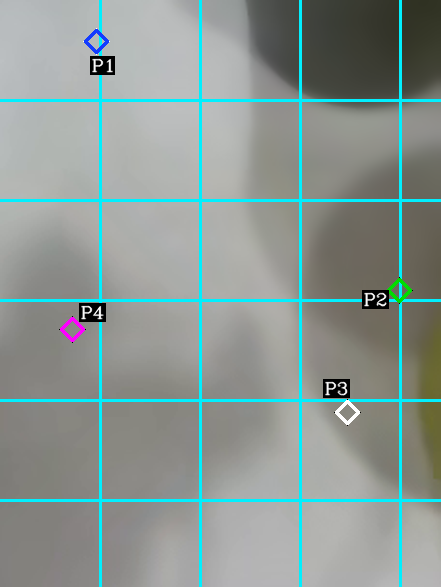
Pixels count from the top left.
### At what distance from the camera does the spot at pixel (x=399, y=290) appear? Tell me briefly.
Depth: 473 millimeters.

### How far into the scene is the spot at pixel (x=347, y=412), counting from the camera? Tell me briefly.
458 millimeters from the camera.

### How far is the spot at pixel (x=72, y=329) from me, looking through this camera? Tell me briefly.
470 millimeters or so.

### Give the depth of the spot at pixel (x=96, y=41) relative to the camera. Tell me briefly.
Maybe 516 millimeters.

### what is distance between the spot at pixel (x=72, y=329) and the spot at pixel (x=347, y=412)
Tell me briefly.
Close to 170 millimeters.

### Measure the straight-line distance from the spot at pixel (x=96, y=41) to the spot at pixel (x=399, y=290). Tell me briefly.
Approximately 267 millimeters.

